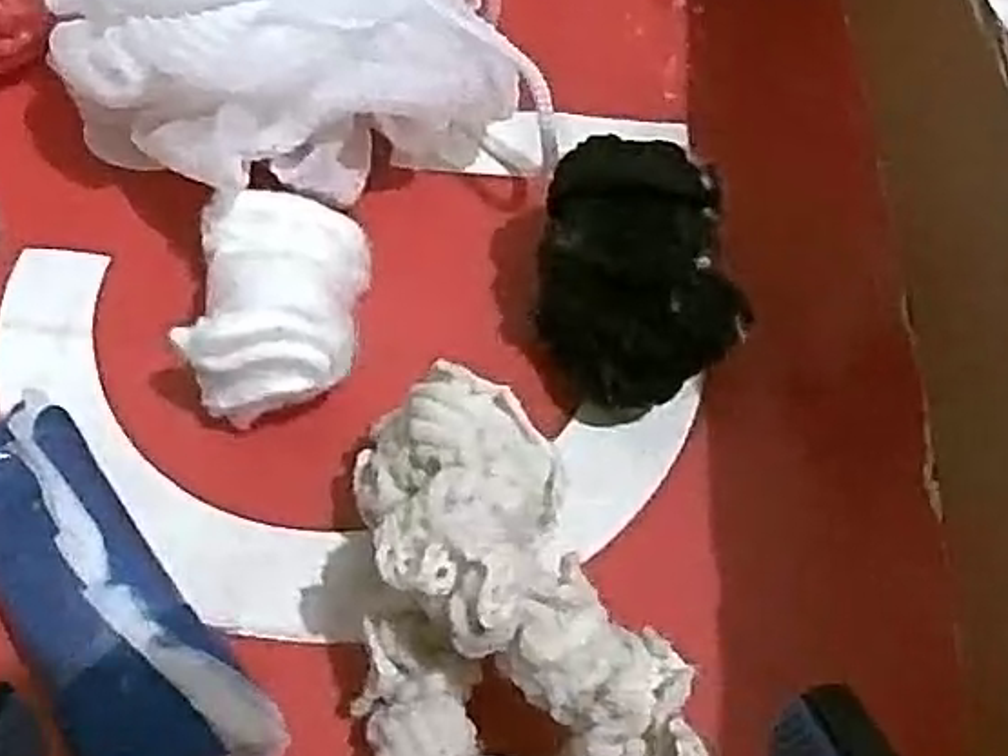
(1) Once the image is turned upside down by a half-turn rotation, is the blue tube @ (120, 644) on the left or right of the cream scrunchie @ (520, 644)?
Solution: right
(2) Does moving the blue tube @ (120, 644) to the image centre require decreasing its x-coordinate?
Solution: no
